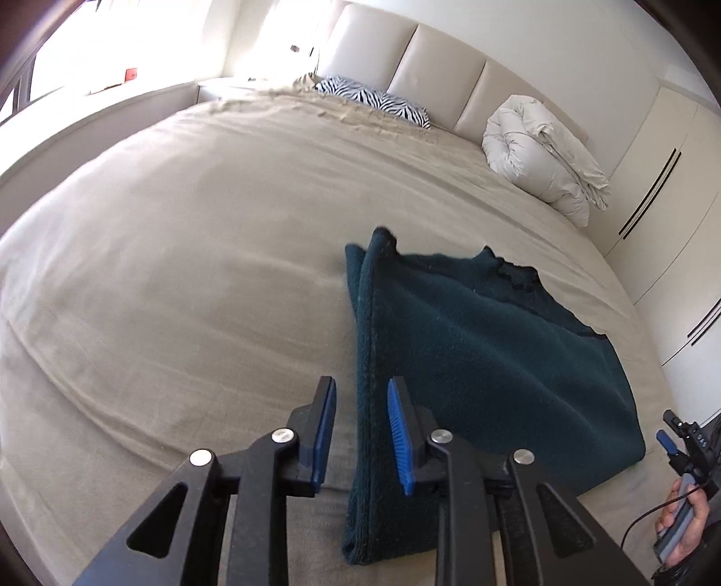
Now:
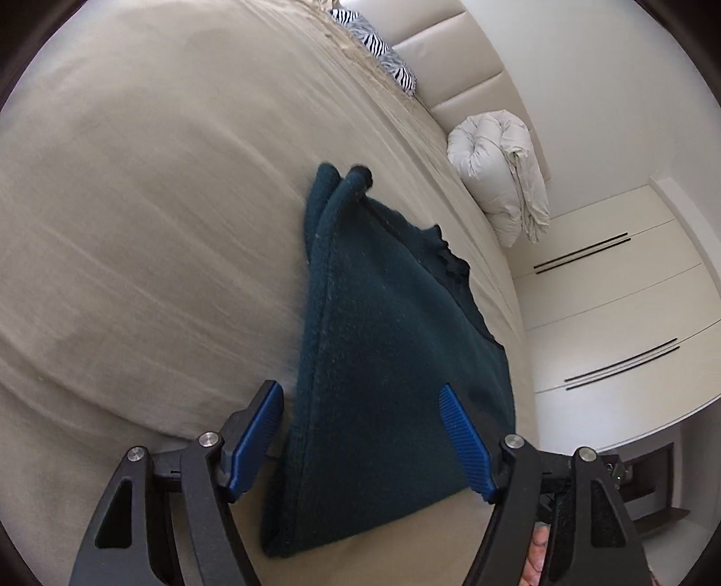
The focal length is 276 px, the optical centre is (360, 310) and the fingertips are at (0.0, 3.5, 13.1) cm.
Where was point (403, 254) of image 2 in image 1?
[450, 289]
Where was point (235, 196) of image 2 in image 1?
[277, 303]
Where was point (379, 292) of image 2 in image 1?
[427, 330]
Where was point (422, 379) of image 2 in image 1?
[494, 398]
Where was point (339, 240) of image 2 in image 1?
[380, 297]
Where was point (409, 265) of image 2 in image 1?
[462, 296]
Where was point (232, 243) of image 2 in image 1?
[283, 341]
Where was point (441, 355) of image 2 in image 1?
[516, 369]
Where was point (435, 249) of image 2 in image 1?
[494, 270]
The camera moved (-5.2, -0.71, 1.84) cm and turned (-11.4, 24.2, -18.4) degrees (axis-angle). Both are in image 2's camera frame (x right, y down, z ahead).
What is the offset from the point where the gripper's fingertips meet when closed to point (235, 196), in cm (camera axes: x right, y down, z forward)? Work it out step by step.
In image 1: (277, 303)
Lens distortion: too large to triangulate
Estimated depth ≈ 12.1 cm
Right of the camera ≈ -6.3 cm
Down from the camera ≈ -5.8 cm
From the fingertips = (right, down, depth) - fingertips = (-6.3, -5.8, 12.1) - (0.0, 3.5, 13.1) = (-6.3, -9.3, -1.0) cm
Between the fingers? no
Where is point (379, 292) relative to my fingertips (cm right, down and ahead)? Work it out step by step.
In image 1: (427, 330)
Lens distortion: small
With the camera's turn undone = (427, 330) rotated by (11.4, -24.2, 18.4) degrees = (309, 276)
Disparity in x = 309 - 379 = -70 px
Pixels from centre = 309 - 360 = -51 px
Depth = (focal length × move right - pixels from centre × move ahead) / disparity = (276 × (-5.2) - (-51) × 1.84) / (-70) = (-1435.2 - (-93.84)) / (-70) = -1341.36 / (-70) = 19.2 cm
Right of the camera = (x - centre x) × depth / focal length = (379 - 360) × 19.2 / 276 = 1.3 cm
Down from the camera = (y - centre y) × depth / focal length = (292 - 310) × 19.2 / 276 = -1.3 cm
From the fingertips = (right, down, depth) - fingertips = (1.3, -1.3, 19.2) - (0.0, 3.5, 13.1) = (1.3, -4.8, 6.1) cm
Between the fingers? no
